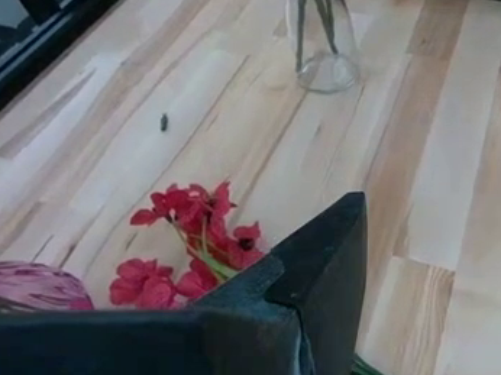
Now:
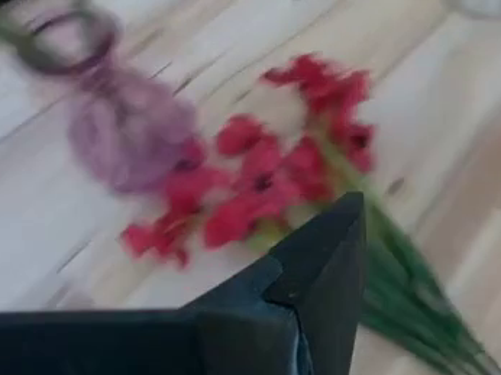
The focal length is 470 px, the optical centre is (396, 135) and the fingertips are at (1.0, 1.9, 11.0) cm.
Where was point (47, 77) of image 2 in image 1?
out of view
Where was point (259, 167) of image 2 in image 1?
[151, 304]
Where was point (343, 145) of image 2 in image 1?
[229, 254]
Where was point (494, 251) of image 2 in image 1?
[394, 300]
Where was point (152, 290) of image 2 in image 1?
out of view
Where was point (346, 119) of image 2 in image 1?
[223, 230]
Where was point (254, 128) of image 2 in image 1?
[147, 267]
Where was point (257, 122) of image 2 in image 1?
[148, 260]
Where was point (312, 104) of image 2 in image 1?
[187, 229]
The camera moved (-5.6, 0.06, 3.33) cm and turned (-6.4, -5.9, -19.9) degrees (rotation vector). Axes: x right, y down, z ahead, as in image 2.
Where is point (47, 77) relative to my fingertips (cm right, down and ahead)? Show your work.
Match in image 1: out of view, so can't triangulate
Depth ≈ 18.3 cm
Right of the camera ≈ -13.8 cm
Down from the camera ≈ -2.3 cm
From the fingertips = (right, down, depth) − fingertips = (-13.8, -2.3, 18.3) − (1.0, 1.9, 11.0) = (-14.8, -4.2, 7.3) cm
Between the fingers? no
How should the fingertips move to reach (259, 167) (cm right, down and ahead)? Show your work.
Match in image 1: (151, 304)
Lens distortion: small
Corrected for the turn = (151, 304) rotated by (6.4, 5.9, 19.9) degrees = (183, 163)
Shift in x = 183 − 259 = -76 px
Pixels from centre = 183 − 396 = -213 px
Depth = (focal length × move right − pixels from centre × move ahead) ÷ shift = (470 × (-5.6) − (-213) × 3.33) ÷ (-76) = (-2632 − (-709.29)) ÷ (-76) = -1922.71 ÷ (-76) = 25.3 cm
Right of the camera = (x − centre x) × depth ÷ focal length = (259 − 396) × 25.3 ÷ 470 = -7.4 cm
Down from the camera = (y − centre y) × depth ÷ focal length = (167 − 135) × 25.3 ÷ 470 = 1.7 cm
From the fingertips = (right, down, depth) − fingertips = (-7.4, 1.7, 25.3) − (1.0, 1.9, 11.0) = (-8.4, -0.2, 14.3) cm
Between the fingers? no
